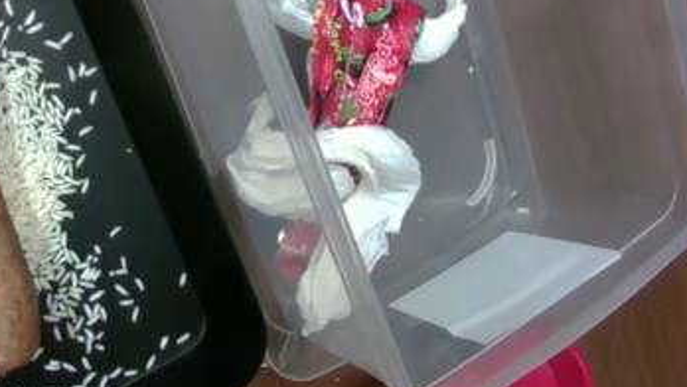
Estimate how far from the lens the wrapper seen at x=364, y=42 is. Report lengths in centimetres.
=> 29.0
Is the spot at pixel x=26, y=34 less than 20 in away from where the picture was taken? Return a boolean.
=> true
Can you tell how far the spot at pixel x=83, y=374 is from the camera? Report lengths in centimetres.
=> 25.0
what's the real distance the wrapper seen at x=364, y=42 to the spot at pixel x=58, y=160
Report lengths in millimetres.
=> 141
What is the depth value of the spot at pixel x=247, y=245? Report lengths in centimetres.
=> 28.0
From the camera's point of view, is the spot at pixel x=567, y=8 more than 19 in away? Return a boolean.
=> false
